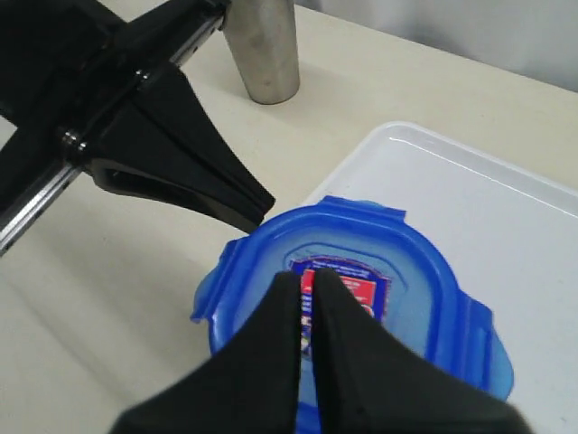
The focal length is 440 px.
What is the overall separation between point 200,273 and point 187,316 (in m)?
0.039

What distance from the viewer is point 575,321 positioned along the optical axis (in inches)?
12.79

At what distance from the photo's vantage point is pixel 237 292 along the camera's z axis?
163 mm

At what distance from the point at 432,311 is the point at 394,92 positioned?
393 millimetres

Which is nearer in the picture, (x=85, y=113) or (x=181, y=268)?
(x=85, y=113)

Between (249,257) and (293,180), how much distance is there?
271 mm

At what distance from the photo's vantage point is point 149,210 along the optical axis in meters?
0.441

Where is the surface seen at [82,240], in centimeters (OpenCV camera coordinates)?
(-19.6, 3.9, 42.9)

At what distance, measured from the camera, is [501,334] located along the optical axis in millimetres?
325

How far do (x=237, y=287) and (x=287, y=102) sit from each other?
0.380m

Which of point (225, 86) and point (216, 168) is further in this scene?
point (225, 86)

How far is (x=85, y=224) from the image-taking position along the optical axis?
1.446 feet

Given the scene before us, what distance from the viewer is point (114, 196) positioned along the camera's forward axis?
0.459 metres

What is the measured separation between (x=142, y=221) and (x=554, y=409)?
36.4cm

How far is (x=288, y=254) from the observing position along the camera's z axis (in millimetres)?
173

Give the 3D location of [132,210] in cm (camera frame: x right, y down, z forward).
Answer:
(-15.5, 1.1, 44.4)

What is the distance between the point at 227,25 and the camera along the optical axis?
1.466 ft

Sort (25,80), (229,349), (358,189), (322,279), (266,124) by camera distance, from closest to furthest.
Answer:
(229,349)
(322,279)
(25,80)
(358,189)
(266,124)

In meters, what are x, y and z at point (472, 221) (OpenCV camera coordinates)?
(0.160, 0.019, 0.388)

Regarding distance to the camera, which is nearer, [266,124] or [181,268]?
[181,268]

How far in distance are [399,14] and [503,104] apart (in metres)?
0.177

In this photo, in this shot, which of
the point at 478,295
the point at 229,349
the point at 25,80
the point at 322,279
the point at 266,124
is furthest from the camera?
the point at 266,124

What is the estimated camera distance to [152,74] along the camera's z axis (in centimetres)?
18.1
